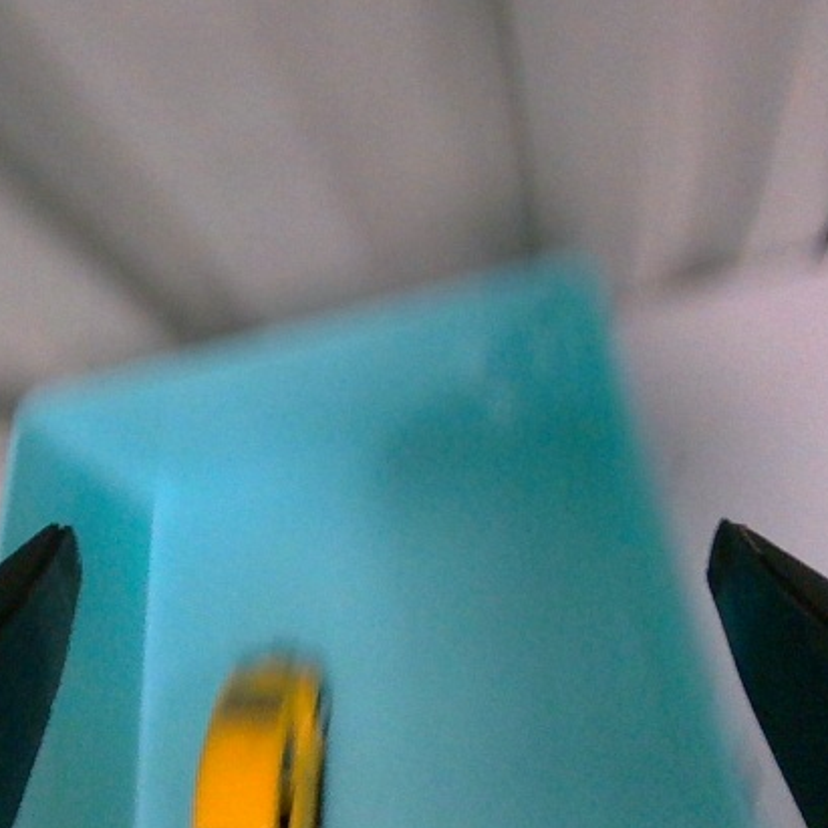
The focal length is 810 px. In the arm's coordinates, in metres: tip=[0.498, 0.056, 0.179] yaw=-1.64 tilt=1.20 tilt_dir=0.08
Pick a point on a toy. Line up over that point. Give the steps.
Toy: pixel (262, 752)
Spot straight below the gripper: (560, 816)
Offset right in the picture ≈ -0.094 m
Offset up in the picture ≈ 0.017 m
Picture right, in the arm's axes = (cos(yaw), sin(yaw)) = (cos(-1.64), sin(-1.64)) = (-0.069, -0.998)
Picture up, in the arm's axes = (-sin(yaw), cos(yaw)) = (0.998, -0.069)
Move = offset right × picture right + offset up × picture up = -0.094 × (-0.069, -0.998) + 0.017 × (0.998, -0.069) = (0.023, 0.093) m
Target = tip + move = (0.498, 0.056) + (0.023, 0.093) = (0.521, 0.149) m
Distance to move = √(0.023² + 0.093²) = 0.096 m
Already lined up (within 0.02 m)? 0.096 ≥ 0.02, so no
